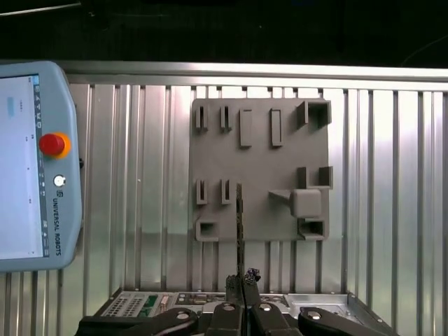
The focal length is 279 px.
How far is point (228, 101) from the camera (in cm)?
42.3
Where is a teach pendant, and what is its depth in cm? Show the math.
Pixel: (31, 169)
Edge pixels: (40, 62), (40, 269)
Span in pixels = 269 − 62 = 207 px
Real span ≈ 29.3 cm
Distance from the camera = focal length × real span / span in pixels = 279 × 29.3 / 207 = 39.5 cm
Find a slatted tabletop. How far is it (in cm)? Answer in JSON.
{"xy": [391, 176], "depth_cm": 43.0}
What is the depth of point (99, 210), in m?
0.426
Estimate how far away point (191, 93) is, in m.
0.432
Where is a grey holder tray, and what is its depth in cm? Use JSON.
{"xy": [266, 161], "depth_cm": 42.1}
